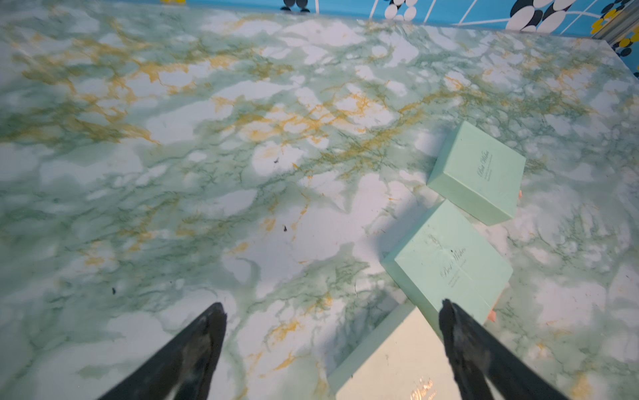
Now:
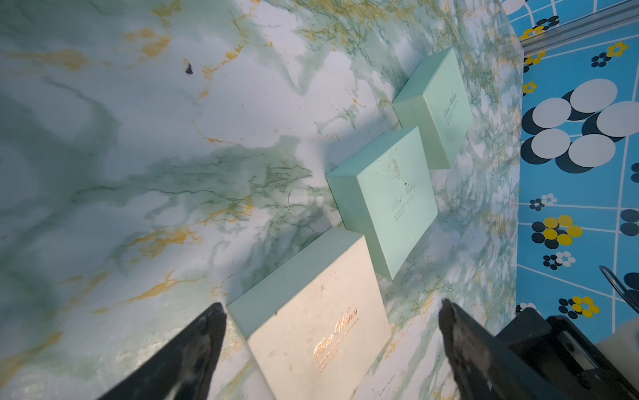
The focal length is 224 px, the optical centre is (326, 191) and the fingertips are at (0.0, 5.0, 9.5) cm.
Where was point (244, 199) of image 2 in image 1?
[325, 295]
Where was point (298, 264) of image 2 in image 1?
[370, 339]
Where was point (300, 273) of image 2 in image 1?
[370, 346]
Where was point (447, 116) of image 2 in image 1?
[484, 174]
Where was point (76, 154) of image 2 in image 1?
[246, 288]
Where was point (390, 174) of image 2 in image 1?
[430, 247]
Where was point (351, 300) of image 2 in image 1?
[420, 370]
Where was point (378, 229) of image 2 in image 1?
[431, 299]
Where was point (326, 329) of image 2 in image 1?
[402, 399]
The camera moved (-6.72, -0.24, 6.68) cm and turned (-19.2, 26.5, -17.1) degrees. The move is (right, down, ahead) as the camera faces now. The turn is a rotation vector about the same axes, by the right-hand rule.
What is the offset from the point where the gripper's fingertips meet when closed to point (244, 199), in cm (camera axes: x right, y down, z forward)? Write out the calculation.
Match in image 1: (325, 295)
Lens distortion: small
Without the rotation = (325, 295) rotated by (19.2, -26.5, 17.1) degrees = (197, 200)
Parallax in x = 197 - 244 = -47 px
Pixels from centre = 197 - 326 = -129 px
Depth = (focal length * move right - pixels from centre * move ahead) / parallax = (224 * (-6.72) - (-129) * 6.68) / (-47) = (-1505.28 - (-861.72)) / (-47) = -643.56 / (-47) = 13.7 cm
Right of the camera = (x - centre x) * depth / focal length = (244 - 326) * 13.7 / 224 = -5.0 cm
Down from the camera = (y - centre y) * depth / focal length = (199 - 191) * 13.7 / 224 = 0.5 cm
Offset = (right, down, depth) - fingertips = (-5.0, 0.5, 13.7) - (0.0, 5.0, 9.5) = (-5.0, -4.5, 4.2) cm
Between the fingers? no
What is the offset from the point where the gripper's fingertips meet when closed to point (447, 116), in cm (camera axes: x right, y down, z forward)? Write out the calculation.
Match in image 1: (484, 174)
Lens distortion: small
Without the rotation = (484, 174) rotated by (19.2, -26.5, 17.1) degrees = (373, 132)
Parallax in x = 373 - 447 = -74 px
Pixels from centre = 373 - 326 = 47 px
Depth = (focal length * move right - pixels from centre * move ahead) / parallax = (224 * (-6.72) - 47 * 6.68) / (-74) = (-1505.28 - 313.96) / (-74) = -1819.24 / (-74) = 24.6 cm
Right of the camera: about 13.3 cm
Down from the camera: about -7.7 cm
Offset = (right, down, depth) - fingertips = (13.3, -7.7, 24.6) - (0.0, 5.0, 9.5) = (13.3, -12.7, 15.1) cm
Between the fingers? no
